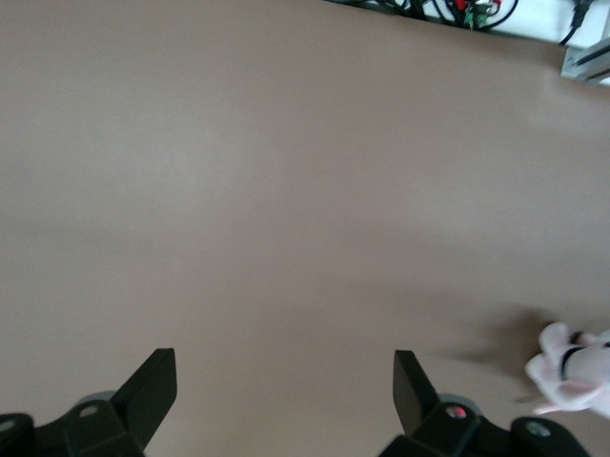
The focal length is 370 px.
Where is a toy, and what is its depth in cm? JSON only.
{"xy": [570, 371], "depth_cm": 48.3}
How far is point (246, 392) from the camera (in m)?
0.587
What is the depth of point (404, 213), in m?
0.563
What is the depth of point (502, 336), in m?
0.583
